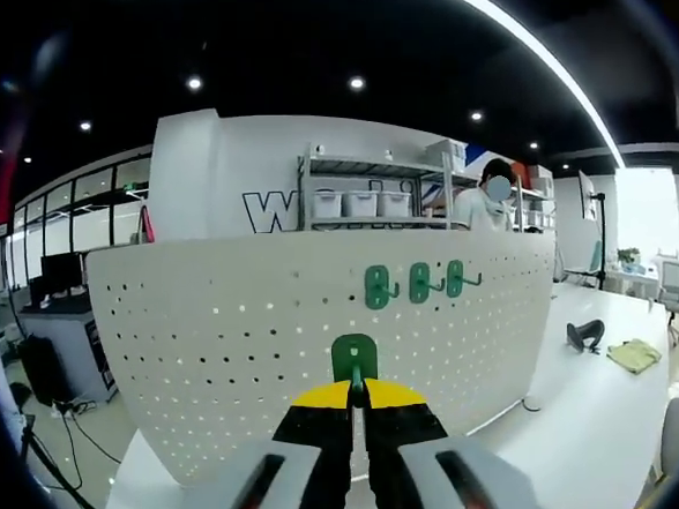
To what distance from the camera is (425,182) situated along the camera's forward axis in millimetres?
2998

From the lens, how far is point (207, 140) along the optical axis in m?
2.052

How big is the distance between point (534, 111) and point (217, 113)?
421.2cm

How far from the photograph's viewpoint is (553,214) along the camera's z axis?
3.205 m

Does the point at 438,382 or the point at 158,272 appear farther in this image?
the point at 438,382

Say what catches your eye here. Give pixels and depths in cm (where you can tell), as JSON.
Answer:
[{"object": "yellow-green cloth", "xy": [632, 353]}, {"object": "green hook", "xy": [353, 359], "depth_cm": 12.4}, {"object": "white pegboard", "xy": [209, 330], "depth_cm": 19.8}, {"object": "person", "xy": [492, 203], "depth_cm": 128.6}, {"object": "white bench", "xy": [590, 411]}]

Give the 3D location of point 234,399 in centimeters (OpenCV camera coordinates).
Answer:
(-11.4, 15.2, 20.8)

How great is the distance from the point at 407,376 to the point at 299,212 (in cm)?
247.7

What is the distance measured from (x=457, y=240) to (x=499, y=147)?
454.3 centimetres

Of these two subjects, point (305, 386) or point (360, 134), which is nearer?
point (305, 386)

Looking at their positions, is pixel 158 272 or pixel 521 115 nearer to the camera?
pixel 158 272

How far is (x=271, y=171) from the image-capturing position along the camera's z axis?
2.478 metres

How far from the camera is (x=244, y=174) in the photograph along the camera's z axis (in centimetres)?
239.3

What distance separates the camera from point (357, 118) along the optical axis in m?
2.716

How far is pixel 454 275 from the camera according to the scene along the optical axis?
0.861ft

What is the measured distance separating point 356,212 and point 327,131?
1.201 meters

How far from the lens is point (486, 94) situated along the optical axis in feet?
7.241

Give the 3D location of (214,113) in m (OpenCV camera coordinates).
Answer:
(-1.352, -1.512, 2.042)
